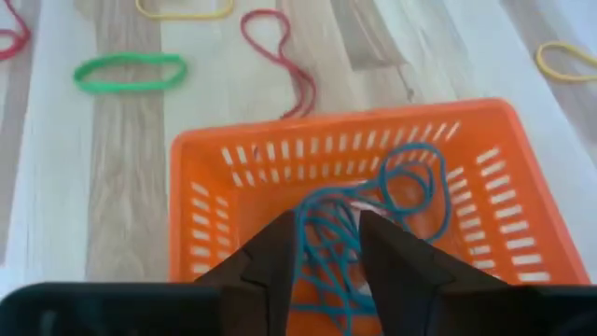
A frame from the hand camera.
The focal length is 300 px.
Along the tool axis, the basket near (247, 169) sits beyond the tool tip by 5.3 cm.
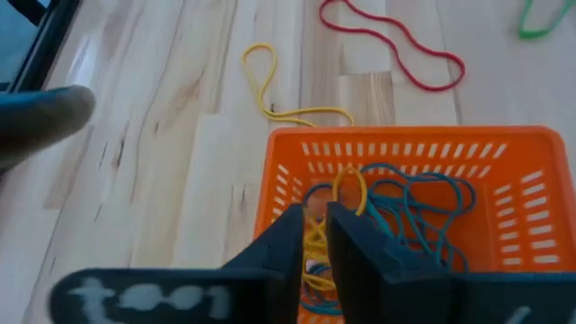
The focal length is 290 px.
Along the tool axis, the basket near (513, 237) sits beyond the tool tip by 4.5 cm.
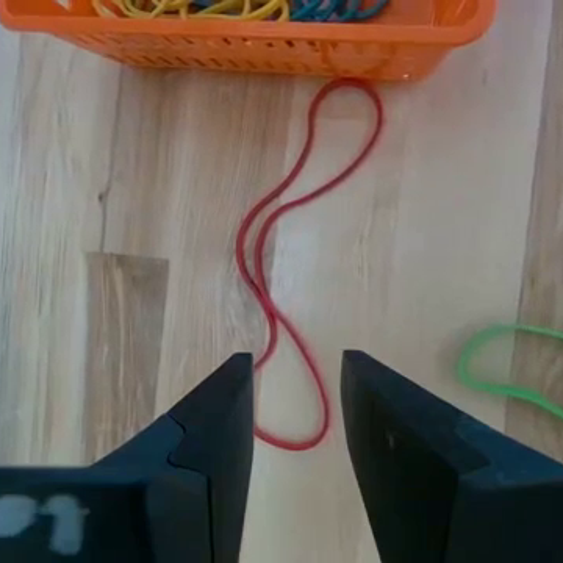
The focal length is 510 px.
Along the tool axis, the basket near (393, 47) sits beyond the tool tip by 5.8 cm.
